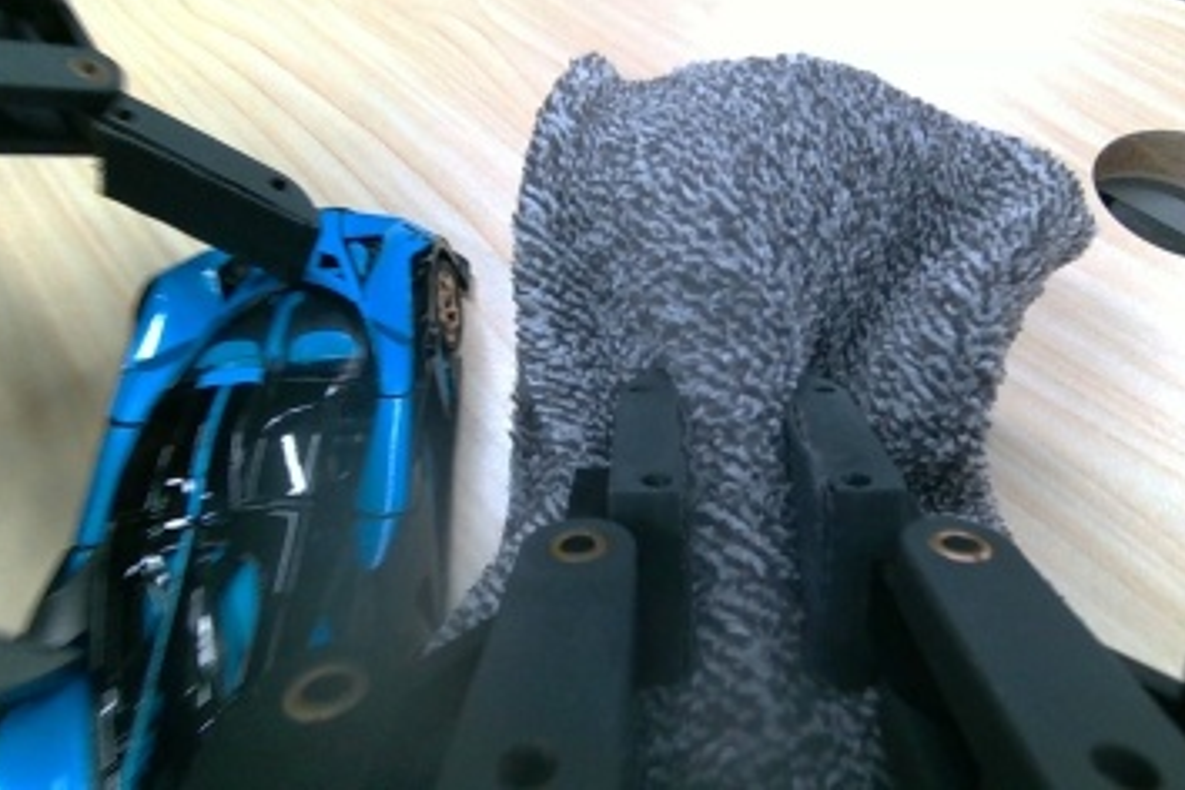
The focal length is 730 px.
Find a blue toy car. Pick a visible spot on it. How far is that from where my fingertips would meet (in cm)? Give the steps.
Where the fingertips would meet: pixel (722, 429), depth ≈ 11.2 cm
Blue toy car: pixel (246, 604), depth ≈ 11.5 cm
Ahead = object depth − fingertip depth = 11.5 − 11.2 = 0.3 cm
Right of the fingertips ≈ -7.6 cm
Down from the fingertips ≈ 2.8 cm
Total distance = √(ahead² + right² + down²) = √(0.3² + (-7.6)² + 2.8²) = 8.1 cm
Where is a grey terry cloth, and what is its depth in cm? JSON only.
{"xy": [778, 225], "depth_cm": 8.9}
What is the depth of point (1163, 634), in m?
0.14
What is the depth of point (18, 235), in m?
0.20
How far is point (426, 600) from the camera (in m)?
0.13
